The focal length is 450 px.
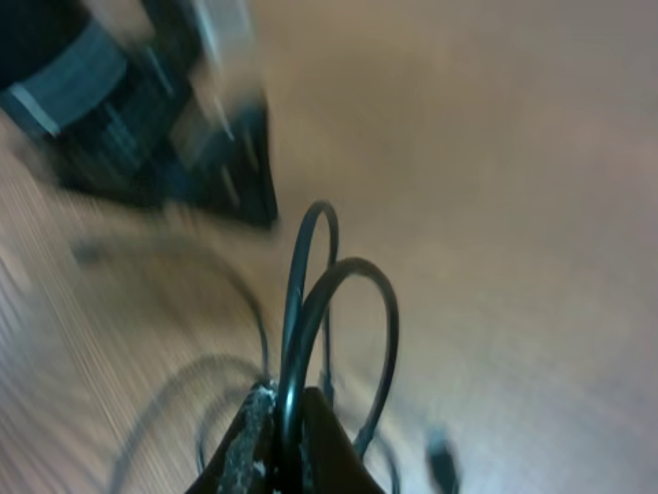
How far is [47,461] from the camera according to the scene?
31.1 cm

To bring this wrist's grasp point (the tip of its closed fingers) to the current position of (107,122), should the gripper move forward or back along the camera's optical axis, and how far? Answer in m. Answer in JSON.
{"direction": "forward", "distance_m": 0.091}

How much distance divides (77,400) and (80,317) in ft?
0.25

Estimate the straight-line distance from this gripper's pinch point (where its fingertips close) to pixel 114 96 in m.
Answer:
0.16

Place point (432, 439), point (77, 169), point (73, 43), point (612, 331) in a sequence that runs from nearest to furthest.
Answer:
point (73, 43)
point (77, 169)
point (432, 439)
point (612, 331)

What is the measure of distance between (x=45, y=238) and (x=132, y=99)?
1.065 feet

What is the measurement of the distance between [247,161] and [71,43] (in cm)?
8.6

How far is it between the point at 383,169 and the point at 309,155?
3.15 inches

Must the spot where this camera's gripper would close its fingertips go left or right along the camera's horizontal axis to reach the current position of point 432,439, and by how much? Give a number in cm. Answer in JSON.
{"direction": "right", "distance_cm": 7.6}

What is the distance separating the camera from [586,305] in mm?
350

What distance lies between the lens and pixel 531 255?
37.9 centimetres

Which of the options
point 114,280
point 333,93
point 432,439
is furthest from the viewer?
point 333,93

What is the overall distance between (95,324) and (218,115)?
26.2cm

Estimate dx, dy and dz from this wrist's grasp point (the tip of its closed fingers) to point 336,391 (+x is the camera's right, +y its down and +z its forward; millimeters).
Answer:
(12, 71, 231)

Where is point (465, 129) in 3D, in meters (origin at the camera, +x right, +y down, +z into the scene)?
(0.142, -0.122, 0.473)

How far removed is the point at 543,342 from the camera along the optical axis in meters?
0.34

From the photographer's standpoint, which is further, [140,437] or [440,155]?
[440,155]

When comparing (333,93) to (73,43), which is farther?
(333,93)

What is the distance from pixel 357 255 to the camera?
15.47 inches

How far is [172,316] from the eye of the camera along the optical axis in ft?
1.22

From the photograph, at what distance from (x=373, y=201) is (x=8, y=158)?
17.73 inches

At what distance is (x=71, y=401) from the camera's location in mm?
336

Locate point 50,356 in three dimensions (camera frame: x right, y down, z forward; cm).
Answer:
(-23.7, 9.3, 36.0)

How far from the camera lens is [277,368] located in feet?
1.11

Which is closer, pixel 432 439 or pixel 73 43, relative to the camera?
pixel 73 43

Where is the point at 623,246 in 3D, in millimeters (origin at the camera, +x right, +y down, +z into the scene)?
(239, -1, 378)

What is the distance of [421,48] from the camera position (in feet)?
1.85
